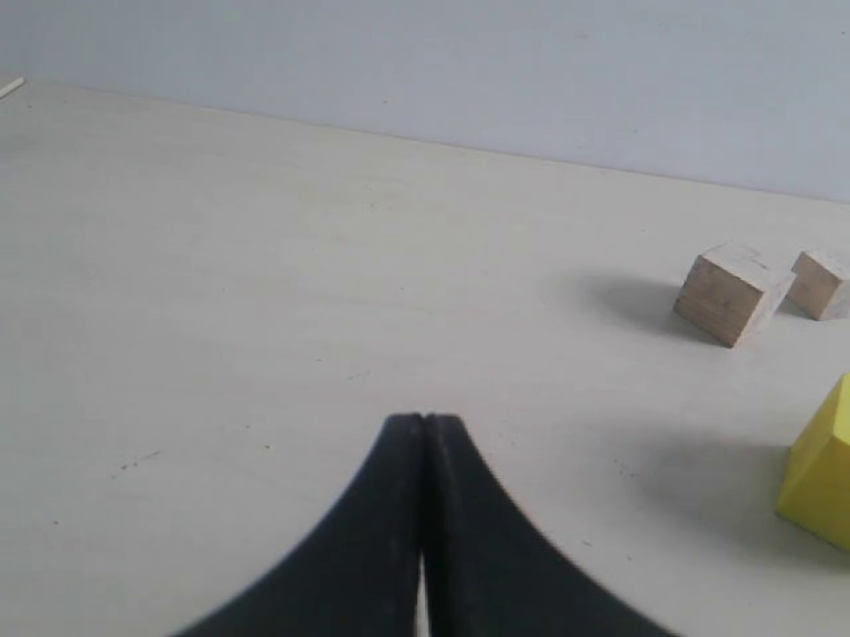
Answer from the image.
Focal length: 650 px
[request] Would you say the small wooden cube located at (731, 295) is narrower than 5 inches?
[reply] Yep.
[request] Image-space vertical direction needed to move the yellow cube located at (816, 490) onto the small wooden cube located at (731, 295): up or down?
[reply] Up.
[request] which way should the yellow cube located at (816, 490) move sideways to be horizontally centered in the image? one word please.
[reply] Left.
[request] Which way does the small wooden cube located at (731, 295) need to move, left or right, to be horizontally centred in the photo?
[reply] Left.
